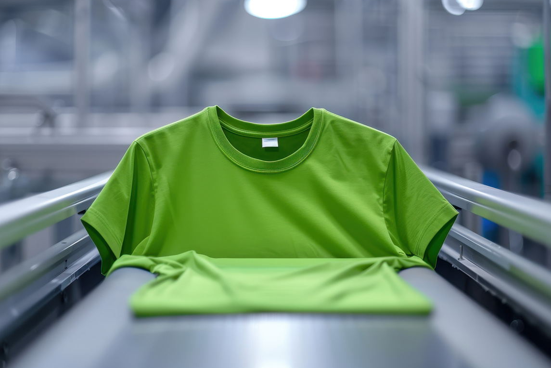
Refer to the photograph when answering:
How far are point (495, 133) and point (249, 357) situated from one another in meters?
1.77

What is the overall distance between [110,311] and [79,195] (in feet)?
1.09

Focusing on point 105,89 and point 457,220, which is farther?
point 105,89

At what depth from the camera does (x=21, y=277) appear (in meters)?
0.74

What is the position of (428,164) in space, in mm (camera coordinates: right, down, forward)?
(626, -82, 1687)

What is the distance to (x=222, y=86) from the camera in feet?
14.5

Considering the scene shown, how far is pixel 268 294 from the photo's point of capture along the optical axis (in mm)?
693

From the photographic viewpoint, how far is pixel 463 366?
1.81ft

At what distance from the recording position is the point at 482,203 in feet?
2.74

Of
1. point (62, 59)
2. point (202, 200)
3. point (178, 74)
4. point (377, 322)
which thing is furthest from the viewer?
point (62, 59)

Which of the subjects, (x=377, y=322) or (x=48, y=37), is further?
(x=48, y=37)

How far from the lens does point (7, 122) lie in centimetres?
277

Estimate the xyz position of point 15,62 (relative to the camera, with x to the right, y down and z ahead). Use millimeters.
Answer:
(-2824, -1321, 4456)

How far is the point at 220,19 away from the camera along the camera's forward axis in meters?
4.22

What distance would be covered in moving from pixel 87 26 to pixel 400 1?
4.99 ft

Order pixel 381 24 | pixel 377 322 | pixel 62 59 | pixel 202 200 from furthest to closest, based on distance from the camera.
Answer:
pixel 62 59
pixel 381 24
pixel 202 200
pixel 377 322

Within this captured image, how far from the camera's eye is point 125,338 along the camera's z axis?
61 cm

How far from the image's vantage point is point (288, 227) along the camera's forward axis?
3.17 feet

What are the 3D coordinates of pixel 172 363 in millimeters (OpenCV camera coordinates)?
(-139, 244, 560)

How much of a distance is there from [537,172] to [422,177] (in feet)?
2.79

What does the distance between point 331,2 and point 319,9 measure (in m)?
0.20

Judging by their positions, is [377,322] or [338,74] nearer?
[377,322]

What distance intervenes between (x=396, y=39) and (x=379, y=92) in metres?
0.55
